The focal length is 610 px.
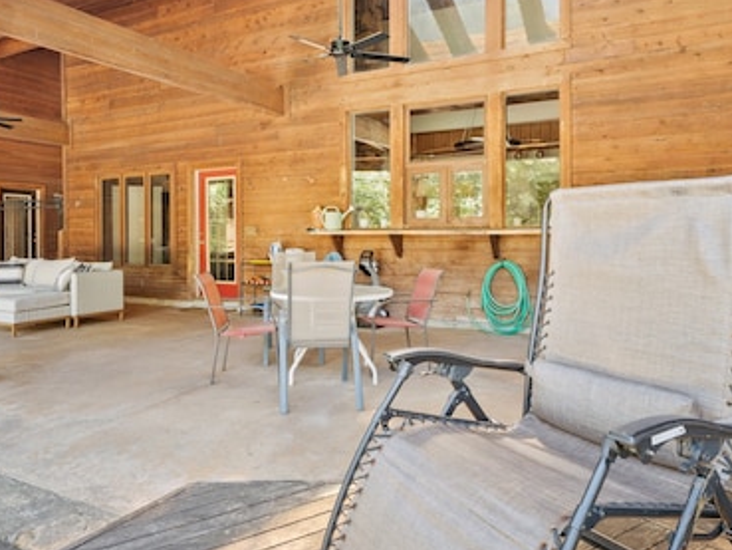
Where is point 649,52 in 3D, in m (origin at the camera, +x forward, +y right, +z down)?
(5.92, 2.66, -2.11)

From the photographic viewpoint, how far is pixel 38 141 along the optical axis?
31.5ft

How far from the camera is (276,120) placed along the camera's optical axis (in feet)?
26.0

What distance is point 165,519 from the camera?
2.07m

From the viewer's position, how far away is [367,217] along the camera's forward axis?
7457 mm

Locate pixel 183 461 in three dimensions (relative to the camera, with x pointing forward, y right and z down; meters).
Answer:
(2.66, -0.81, 0.82)

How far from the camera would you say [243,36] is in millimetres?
8086

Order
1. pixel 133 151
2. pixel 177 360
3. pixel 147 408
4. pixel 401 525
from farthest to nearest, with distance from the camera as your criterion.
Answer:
pixel 133 151
pixel 177 360
pixel 147 408
pixel 401 525

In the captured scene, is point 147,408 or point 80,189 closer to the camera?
point 147,408

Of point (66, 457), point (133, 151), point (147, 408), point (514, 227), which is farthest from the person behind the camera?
point (133, 151)

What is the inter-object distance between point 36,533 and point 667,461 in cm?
190

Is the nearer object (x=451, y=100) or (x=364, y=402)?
(x=364, y=402)

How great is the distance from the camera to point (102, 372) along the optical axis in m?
4.45

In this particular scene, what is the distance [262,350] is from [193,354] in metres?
0.63

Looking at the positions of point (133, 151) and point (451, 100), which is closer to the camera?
point (451, 100)

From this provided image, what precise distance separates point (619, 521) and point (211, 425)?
1.96 metres

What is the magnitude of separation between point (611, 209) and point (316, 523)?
53.8 inches

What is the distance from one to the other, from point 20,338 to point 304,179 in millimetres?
3710

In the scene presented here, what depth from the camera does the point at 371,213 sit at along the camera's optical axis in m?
7.44

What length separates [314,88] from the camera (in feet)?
24.9

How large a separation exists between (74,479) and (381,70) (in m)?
5.92

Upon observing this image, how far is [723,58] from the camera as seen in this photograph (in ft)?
18.6

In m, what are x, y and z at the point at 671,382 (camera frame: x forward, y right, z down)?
(1.60, 0.76, 0.27)
